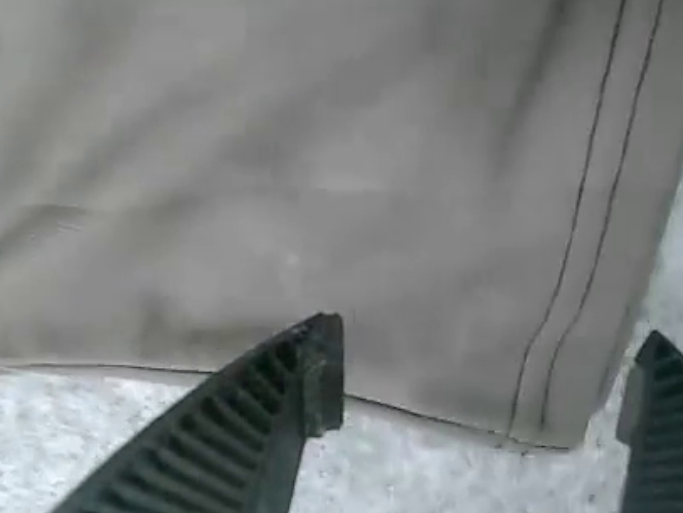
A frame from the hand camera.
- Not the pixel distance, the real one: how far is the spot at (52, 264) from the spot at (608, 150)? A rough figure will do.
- about 0.14 m
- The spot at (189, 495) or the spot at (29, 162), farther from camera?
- the spot at (29, 162)
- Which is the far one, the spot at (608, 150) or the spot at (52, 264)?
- the spot at (52, 264)
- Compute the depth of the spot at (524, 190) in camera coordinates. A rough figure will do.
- about 0.17 m
